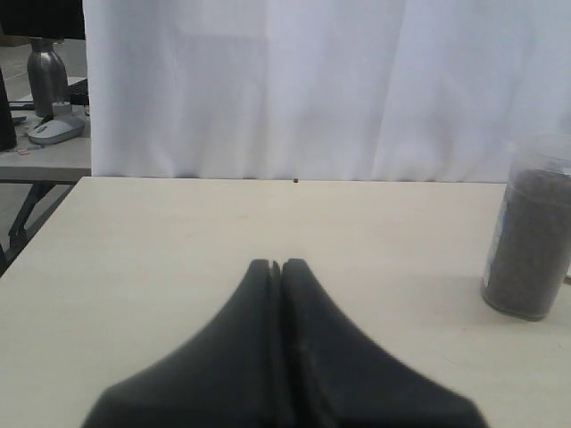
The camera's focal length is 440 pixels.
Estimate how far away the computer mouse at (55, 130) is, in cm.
88.0
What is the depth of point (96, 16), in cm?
57.0
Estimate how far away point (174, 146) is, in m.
0.66
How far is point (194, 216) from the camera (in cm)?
57.7
